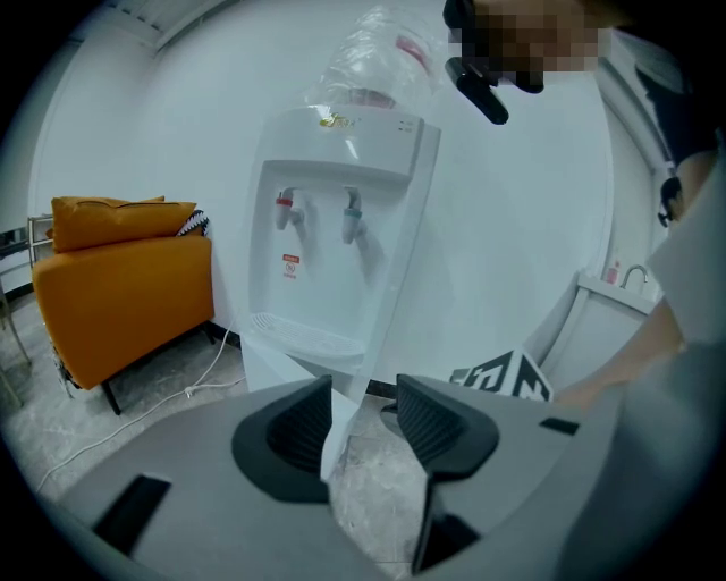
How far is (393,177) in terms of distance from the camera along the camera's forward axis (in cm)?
21.3

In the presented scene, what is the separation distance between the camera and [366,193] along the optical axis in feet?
0.800

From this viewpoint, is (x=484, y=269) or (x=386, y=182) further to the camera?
(x=484, y=269)

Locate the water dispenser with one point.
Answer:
[339,226]

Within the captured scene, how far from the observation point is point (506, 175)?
401 millimetres

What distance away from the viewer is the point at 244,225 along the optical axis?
0.255 m

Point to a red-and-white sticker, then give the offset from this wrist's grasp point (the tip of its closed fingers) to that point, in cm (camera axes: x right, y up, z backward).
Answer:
[292, 264], offset (-14.0, 10.2, -18.6)

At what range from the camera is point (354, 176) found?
0.234 metres

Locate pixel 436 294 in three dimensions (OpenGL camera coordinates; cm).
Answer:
(24.2, -1.0, -54.9)

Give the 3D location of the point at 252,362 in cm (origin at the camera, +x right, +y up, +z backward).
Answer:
(-26.3, -16.7, -34.2)

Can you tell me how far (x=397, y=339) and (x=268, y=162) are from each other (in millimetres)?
624

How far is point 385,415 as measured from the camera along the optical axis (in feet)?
0.689

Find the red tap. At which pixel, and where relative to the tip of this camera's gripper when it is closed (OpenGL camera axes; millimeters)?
[284, 209], offset (-126, 174, -113)

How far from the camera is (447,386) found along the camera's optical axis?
0.252 ft

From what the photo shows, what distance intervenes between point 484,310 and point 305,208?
0.640m

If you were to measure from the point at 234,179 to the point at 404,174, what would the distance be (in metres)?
0.694

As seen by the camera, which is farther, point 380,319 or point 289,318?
point 289,318

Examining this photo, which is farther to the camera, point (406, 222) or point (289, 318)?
point (289, 318)

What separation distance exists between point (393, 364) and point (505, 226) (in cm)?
65.3

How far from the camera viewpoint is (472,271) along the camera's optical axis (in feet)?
1.681

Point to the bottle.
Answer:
(373, 64)
